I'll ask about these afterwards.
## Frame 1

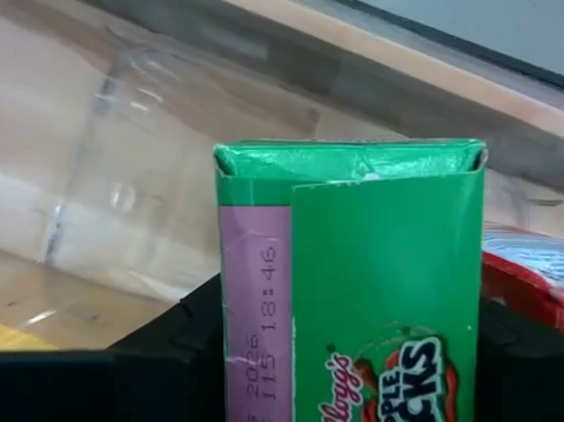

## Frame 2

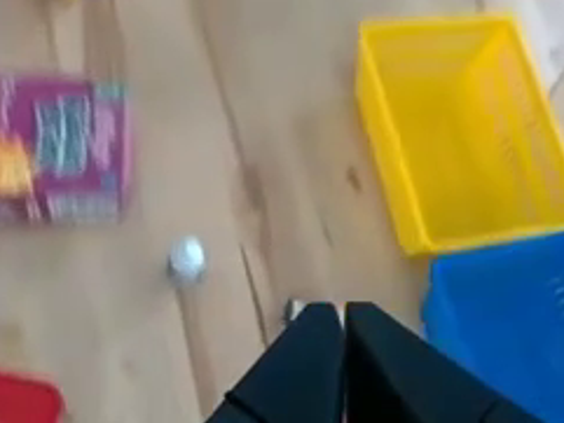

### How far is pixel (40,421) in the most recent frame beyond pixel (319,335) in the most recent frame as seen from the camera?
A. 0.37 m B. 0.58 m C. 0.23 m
C. 0.23 m

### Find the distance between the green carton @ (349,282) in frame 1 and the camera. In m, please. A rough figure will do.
0.06 m.

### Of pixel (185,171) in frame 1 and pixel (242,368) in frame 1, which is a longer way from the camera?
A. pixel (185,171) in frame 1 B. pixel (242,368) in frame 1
A. pixel (185,171) in frame 1

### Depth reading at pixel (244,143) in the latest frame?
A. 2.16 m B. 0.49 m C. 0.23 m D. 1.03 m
B. 0.49 m

